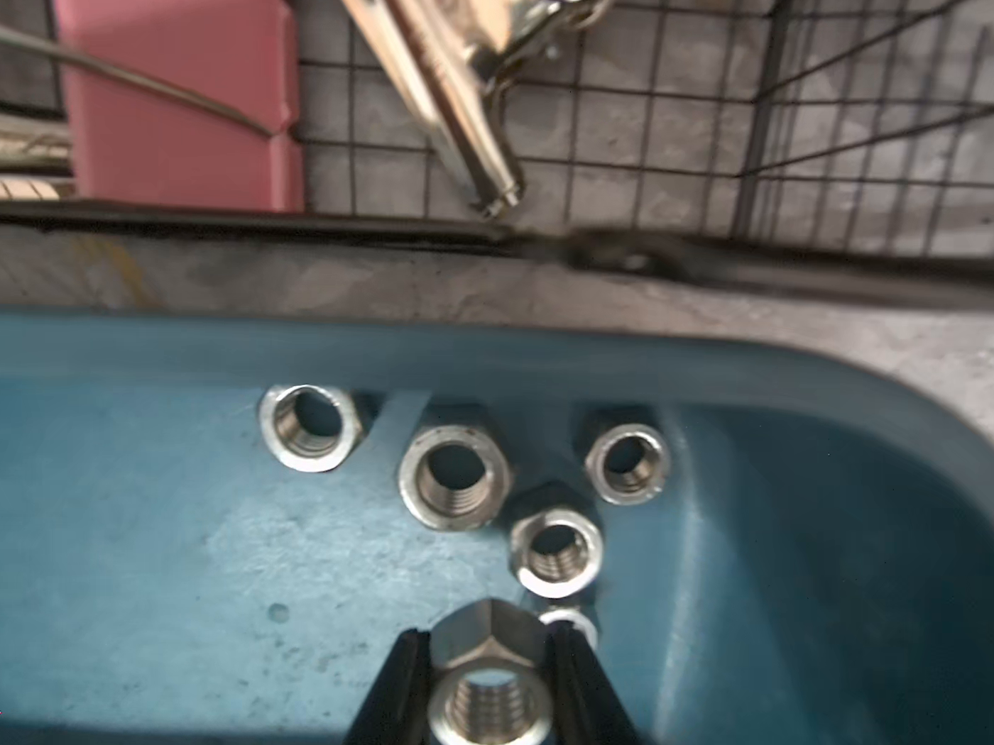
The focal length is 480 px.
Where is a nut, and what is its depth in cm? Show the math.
Position in the image: (490, 694)
Edges: (434, 681), (544, 681)
Apparent size = 544 - 434 = 110 px
Actual size: about 1.9 cm
Distance from the camera = focal length * actual size / apparent size = 480 * 1.9 / 110 = 8.3 cm
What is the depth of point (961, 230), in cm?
10.6
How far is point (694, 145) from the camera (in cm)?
9.9
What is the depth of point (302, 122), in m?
0.096
